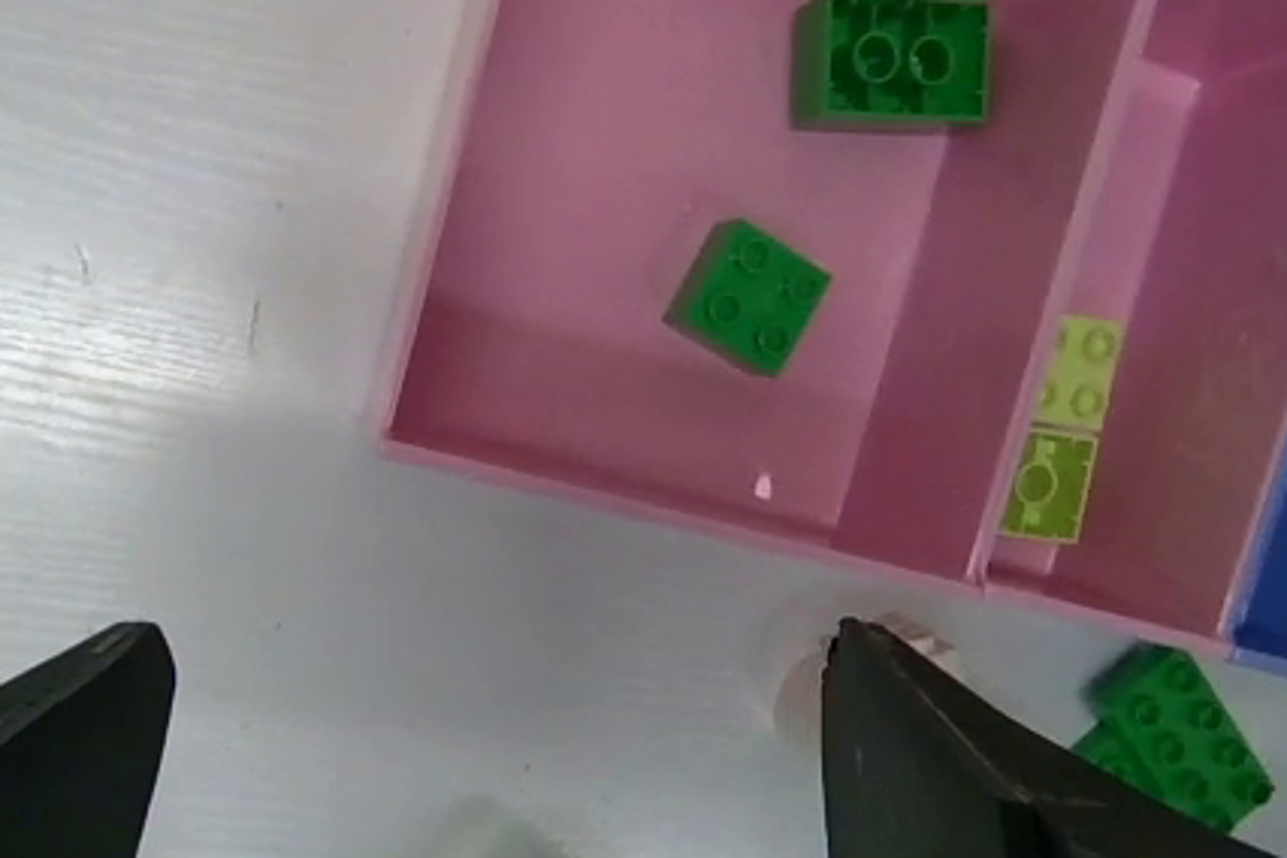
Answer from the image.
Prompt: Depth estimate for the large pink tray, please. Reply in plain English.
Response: Somewhere near 0.357 meters.

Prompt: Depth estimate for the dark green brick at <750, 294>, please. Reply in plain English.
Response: Somewhere near 0.319 meters.

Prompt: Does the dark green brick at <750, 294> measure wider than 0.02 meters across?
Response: Yes

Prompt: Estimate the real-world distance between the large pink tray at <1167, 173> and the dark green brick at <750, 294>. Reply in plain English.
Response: Best guess: 0.148 meters.

